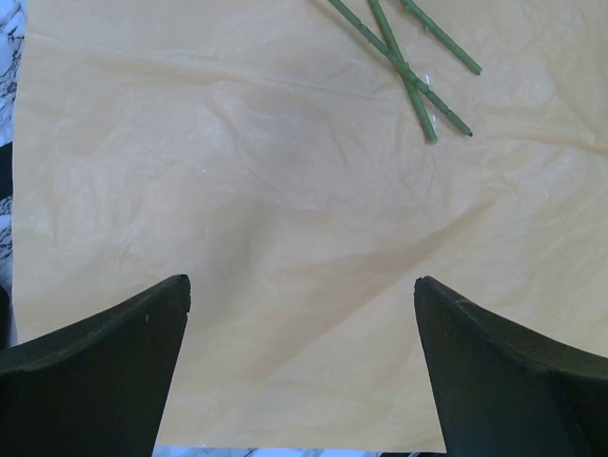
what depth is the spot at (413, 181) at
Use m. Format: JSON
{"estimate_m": 0.273}
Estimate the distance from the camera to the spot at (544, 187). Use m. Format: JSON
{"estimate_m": 0.285}
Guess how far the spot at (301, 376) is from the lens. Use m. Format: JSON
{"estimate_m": 0.296}
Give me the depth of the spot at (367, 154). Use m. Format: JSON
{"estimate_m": 0.266}
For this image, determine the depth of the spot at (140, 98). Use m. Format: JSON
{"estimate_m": 0.243}
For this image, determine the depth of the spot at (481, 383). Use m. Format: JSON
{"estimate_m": 0.090}
